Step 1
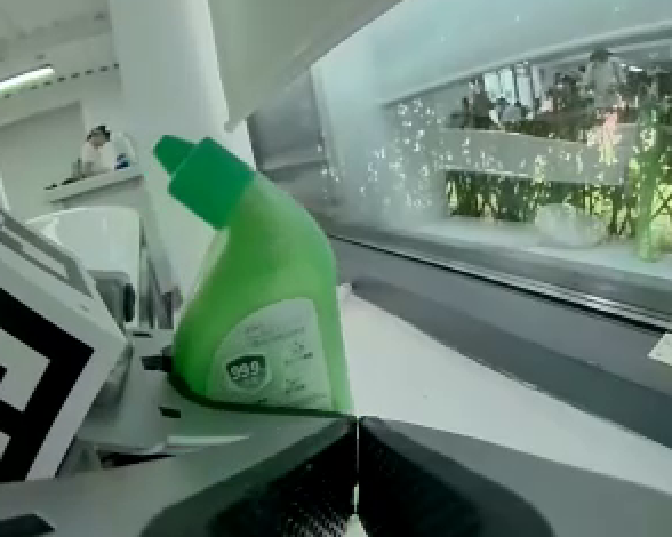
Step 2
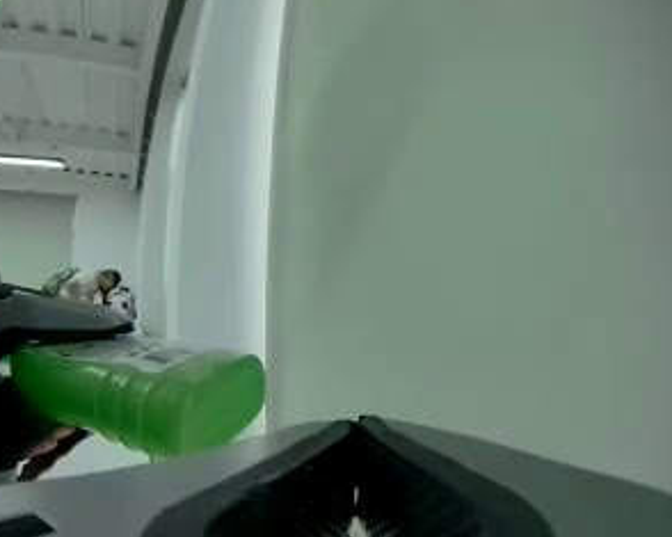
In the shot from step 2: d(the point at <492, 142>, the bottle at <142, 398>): 9 inches
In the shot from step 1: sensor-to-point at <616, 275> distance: 12 inches
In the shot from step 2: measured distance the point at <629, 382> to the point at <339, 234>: 11 inches
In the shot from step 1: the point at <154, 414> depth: 5 inches
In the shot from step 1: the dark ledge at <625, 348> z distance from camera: 9 inches
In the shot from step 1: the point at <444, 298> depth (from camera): 15 inches
